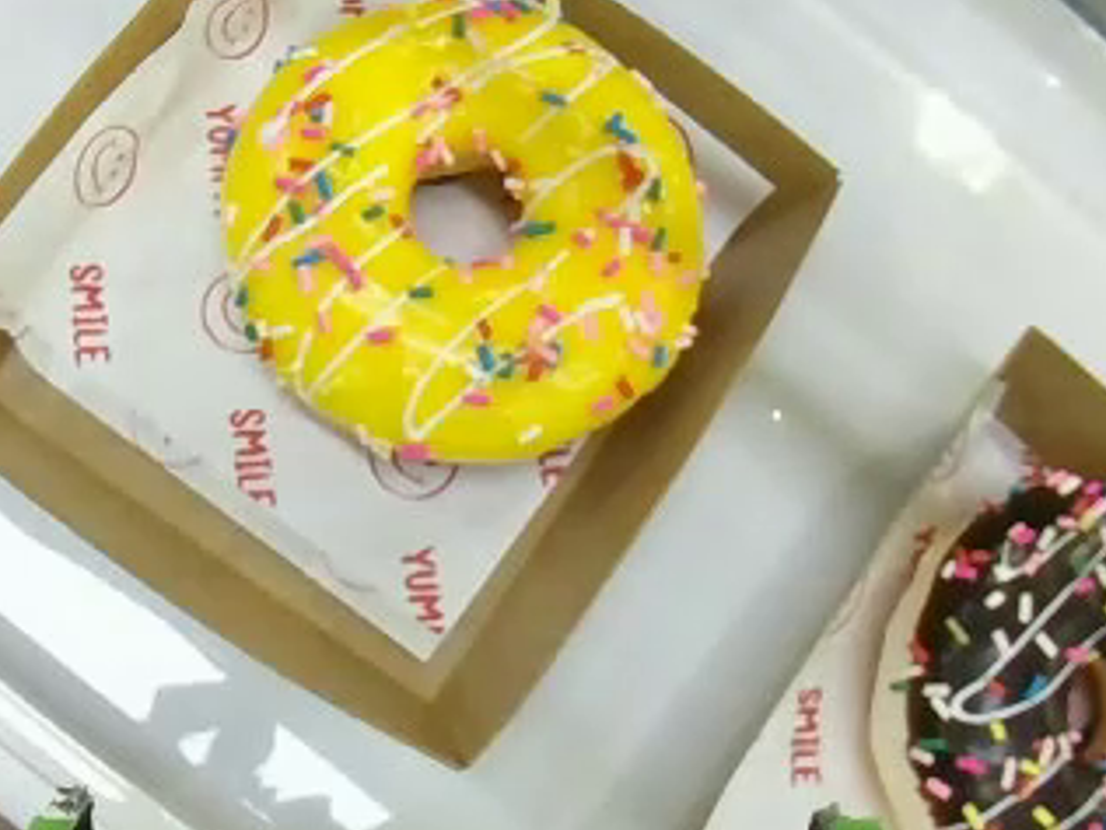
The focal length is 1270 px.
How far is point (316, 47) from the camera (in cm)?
23.6
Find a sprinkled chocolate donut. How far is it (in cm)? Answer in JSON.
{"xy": [1069, 702], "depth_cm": 22.8}
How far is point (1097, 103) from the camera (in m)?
0.29
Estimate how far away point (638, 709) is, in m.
0.25
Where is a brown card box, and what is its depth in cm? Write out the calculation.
Pixel: (446, 702)
Edges: (74, 85), (668, 488)
Span in the image = √((668 − 74)² + (488 − 85)²) = 718 px
Physical span ≈ 13.6 cm
Depth = focal length × physical span ÷ span in the image = 1270 × 13.6 ÷ 718 = 24.1 cm
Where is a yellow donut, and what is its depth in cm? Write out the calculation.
Pixel: (502, 358)
Edges: (225, 227), (698, 227)
Span in the image = 698 − 225 = 473 px
Physical span ≈ 9.0 cm
Depth = focal length × physical span ÷ span in the image = 1270 × 9.0 ÷ 473 = 24.2 cm
